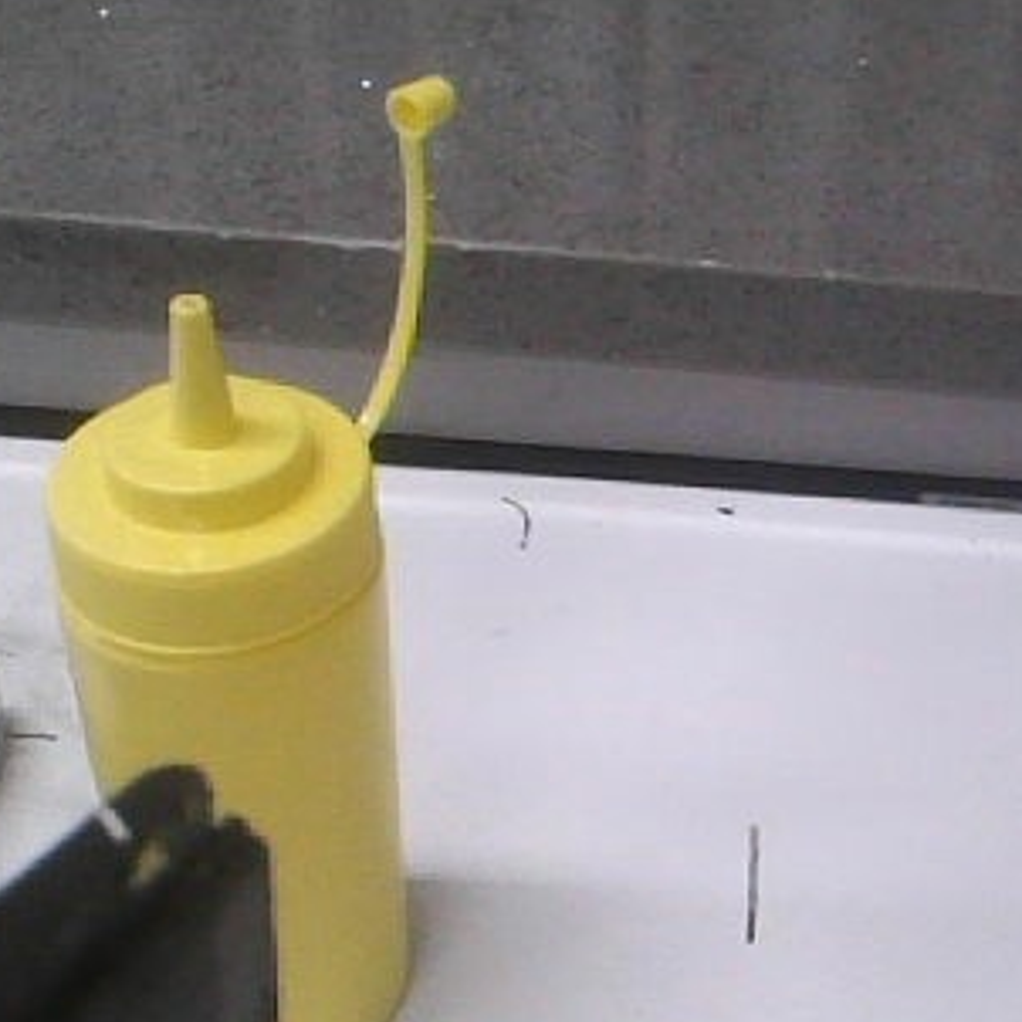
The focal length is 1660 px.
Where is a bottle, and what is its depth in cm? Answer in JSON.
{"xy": [211, 505], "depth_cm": 30.2}
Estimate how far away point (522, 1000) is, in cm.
41.7
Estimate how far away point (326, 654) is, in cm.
32.3
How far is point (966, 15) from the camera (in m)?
0.70
